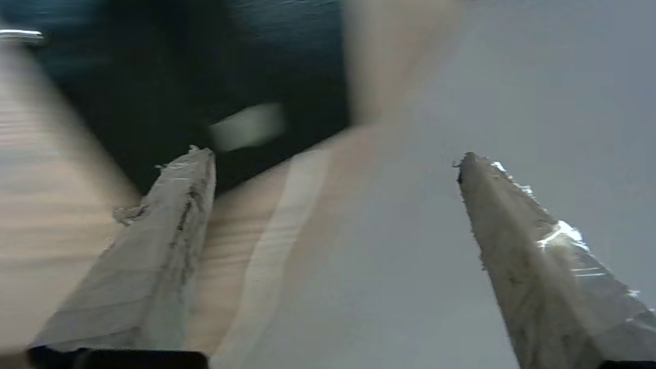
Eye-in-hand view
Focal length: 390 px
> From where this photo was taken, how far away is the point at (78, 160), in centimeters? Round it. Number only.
33
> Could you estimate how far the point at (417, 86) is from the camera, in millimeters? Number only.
497
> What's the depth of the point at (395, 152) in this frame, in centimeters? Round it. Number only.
54
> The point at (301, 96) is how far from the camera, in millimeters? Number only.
415
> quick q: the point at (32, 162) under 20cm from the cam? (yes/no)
no
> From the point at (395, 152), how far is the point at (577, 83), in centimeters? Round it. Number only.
22
